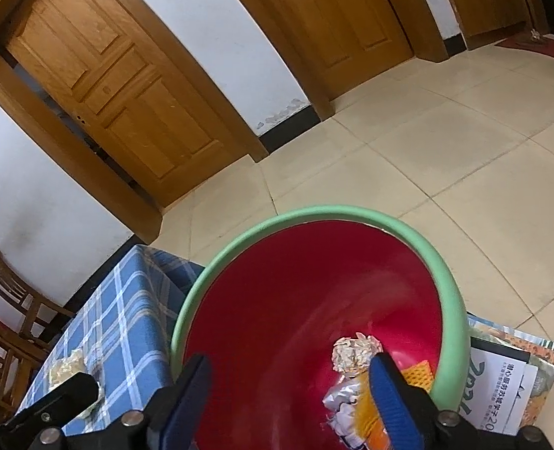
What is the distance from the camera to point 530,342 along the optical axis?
27.2cm

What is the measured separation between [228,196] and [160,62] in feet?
3.002

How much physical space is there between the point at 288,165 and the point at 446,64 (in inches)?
47.19

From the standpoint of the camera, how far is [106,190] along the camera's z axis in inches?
67.24

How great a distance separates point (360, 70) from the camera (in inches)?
70.17

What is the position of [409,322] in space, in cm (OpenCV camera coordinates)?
(15.9, 11.2, 33.0)

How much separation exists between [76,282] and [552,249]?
8.736 feet

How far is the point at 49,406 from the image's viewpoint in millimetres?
101

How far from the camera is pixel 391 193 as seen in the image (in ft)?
3.324

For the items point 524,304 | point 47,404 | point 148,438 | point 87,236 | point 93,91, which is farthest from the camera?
point 87,236

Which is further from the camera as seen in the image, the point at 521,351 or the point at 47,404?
the point at 521,351

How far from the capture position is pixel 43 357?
1340mm

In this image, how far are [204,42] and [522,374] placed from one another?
5.567ft

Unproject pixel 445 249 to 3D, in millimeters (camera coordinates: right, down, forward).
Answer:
(455, 52, 746)

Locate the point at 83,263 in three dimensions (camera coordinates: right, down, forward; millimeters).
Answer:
(-1398, 217, 1905)

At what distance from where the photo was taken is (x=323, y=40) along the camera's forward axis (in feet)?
5.371

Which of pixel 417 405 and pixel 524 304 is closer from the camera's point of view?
pixel 417 405

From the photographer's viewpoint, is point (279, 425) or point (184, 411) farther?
point (279, 425)

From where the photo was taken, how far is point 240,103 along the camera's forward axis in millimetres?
1581

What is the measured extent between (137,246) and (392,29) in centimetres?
207.4

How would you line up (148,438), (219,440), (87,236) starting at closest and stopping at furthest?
1. (148,438)
2. (219,440)
3. (87,236)

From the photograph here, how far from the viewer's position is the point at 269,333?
34.3cm

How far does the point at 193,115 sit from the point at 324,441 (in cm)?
183.9
